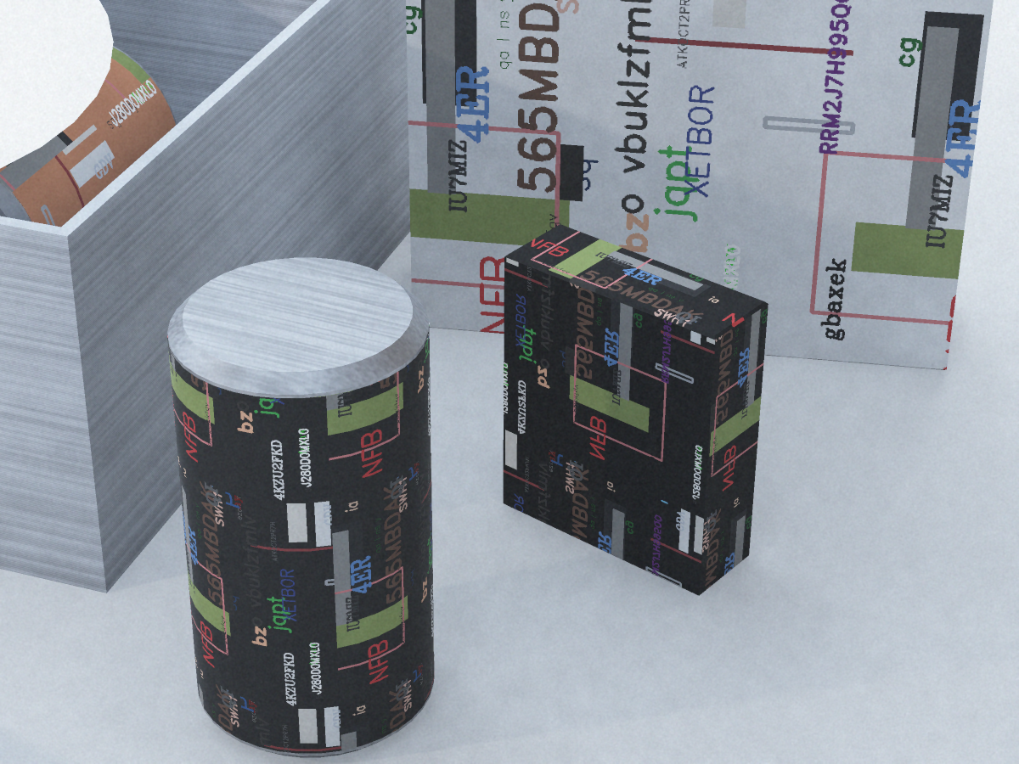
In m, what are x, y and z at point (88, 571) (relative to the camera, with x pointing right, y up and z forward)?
(-0.125, -0.056, 0.665)

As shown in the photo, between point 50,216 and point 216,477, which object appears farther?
point 50,216

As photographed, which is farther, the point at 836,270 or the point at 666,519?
the point at 836,270

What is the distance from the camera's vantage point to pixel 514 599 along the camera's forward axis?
66.5 cm

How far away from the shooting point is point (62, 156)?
2.536 feet

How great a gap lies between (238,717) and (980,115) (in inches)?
19.45

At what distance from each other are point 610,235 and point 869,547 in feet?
0.49

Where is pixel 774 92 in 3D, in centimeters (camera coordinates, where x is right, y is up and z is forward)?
(8.7, 9.5, 73.3)

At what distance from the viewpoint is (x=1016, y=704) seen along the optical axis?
0.63m

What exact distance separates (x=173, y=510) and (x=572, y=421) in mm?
131

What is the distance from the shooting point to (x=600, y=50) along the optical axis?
28.92 inches

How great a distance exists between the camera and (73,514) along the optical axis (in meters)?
0.66

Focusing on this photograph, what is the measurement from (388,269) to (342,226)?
0.05 m

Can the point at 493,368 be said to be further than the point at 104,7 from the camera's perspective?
No

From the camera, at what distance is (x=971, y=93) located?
28.46 inches

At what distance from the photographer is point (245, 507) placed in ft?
1.83

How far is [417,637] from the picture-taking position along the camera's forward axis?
60.0 cm
